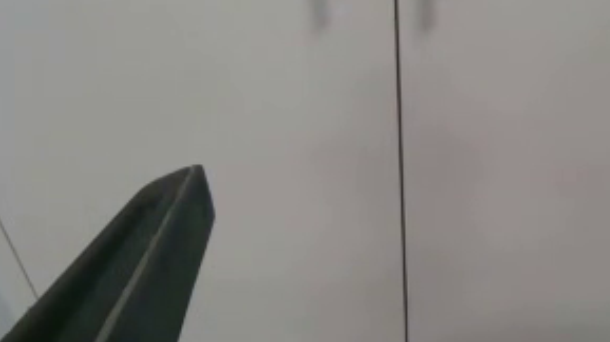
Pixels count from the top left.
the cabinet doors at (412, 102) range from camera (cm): 56.3
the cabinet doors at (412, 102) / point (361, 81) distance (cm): 4.5
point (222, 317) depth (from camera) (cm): 74.5
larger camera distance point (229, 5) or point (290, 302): point (290, 302)
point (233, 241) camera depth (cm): 68.0
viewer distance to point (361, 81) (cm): 56.0
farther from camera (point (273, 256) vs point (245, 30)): point (273, 256)
